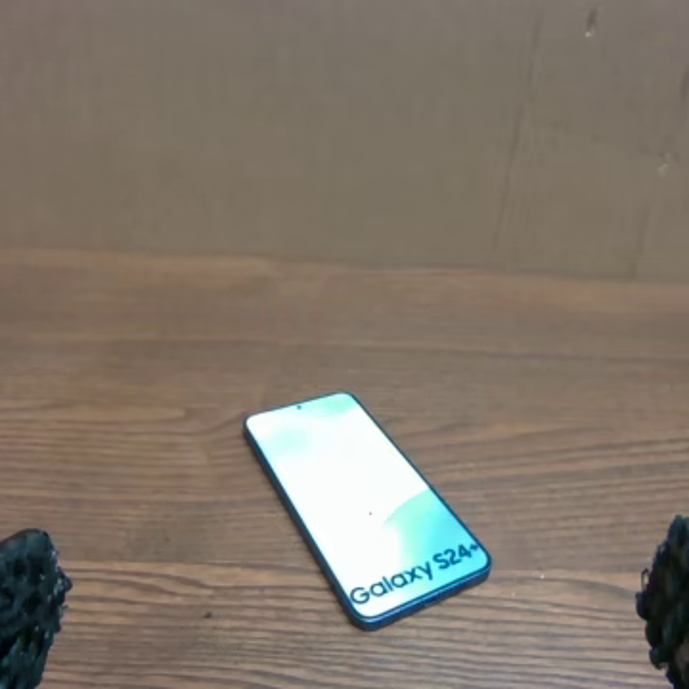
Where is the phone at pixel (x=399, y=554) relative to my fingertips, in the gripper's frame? right 0.016 m, then down 0.146 m, then forward 0.150 m
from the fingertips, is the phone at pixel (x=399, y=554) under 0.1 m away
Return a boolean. false
